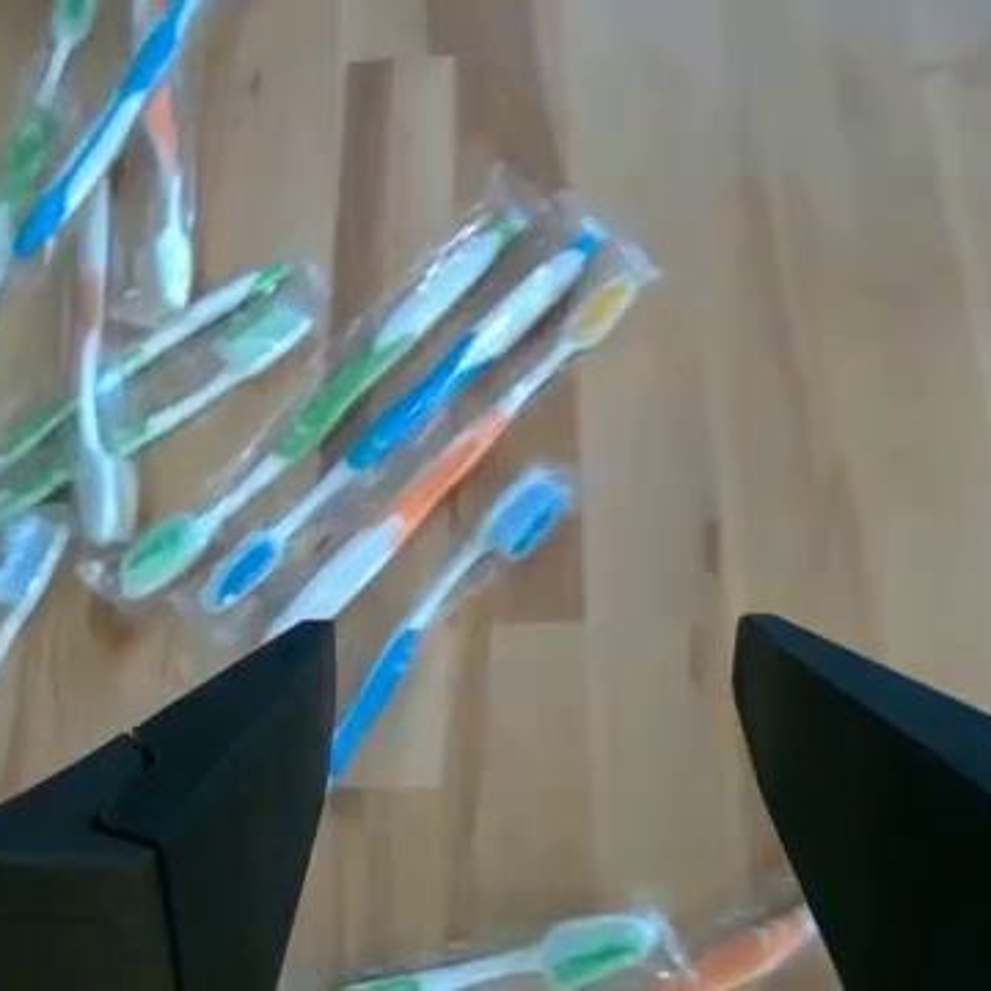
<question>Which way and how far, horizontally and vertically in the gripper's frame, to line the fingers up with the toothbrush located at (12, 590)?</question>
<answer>0.159 m left, then 0.075 m down.</answer>
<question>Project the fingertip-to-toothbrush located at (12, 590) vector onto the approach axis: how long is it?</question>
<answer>Approximately 0.164 m.</answer>
